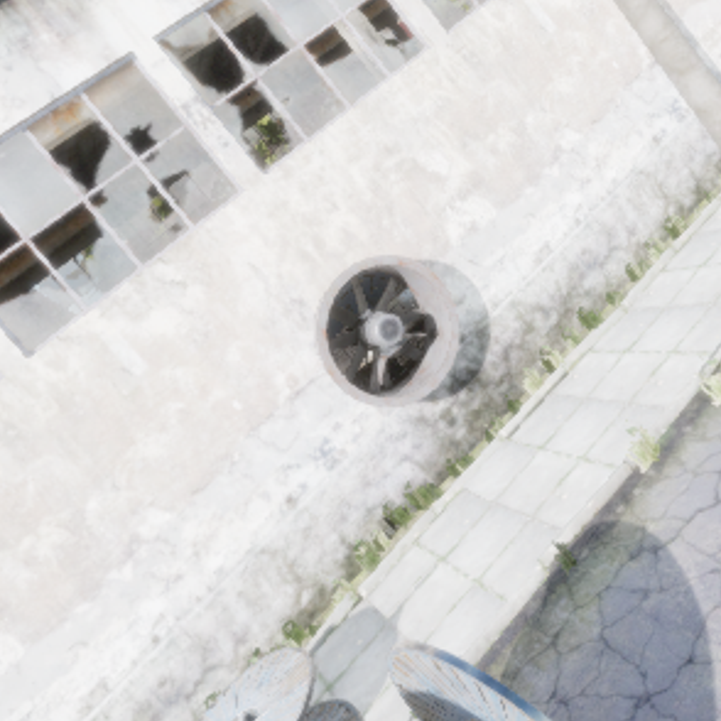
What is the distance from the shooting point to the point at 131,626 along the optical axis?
11.4 metres

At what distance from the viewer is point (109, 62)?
11.0 m

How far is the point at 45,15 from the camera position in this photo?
35.1 ft

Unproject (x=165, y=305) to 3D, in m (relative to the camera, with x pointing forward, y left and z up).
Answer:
(11.36, 2.75, 0.86)

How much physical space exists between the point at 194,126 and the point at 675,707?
9191mm

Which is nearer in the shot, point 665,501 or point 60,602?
point 665,501

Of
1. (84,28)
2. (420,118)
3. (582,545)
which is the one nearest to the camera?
(582,545)

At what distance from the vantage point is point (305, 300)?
39.2ft

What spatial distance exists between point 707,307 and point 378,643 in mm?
6240

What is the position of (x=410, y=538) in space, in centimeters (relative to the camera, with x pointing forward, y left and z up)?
(1182, -74, -239)

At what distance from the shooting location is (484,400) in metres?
12.9

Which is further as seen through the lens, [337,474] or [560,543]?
[337,474]

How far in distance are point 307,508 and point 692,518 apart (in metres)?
5.74

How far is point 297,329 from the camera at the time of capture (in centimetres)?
1193

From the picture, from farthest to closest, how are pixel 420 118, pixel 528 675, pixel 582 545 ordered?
pixel 420 118, pixel 582 545, pixel 528 675

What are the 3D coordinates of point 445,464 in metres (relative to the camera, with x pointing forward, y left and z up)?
(12.70, -1.34, -1.51)

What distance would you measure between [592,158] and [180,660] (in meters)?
10.1

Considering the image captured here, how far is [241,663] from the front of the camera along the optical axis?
1187 centimetres

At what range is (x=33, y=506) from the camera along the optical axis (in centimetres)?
1098

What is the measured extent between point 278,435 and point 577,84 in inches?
313

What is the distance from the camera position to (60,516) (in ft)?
36.4

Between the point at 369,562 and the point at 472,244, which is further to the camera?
the point at 472,244

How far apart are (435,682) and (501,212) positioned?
8633 mm
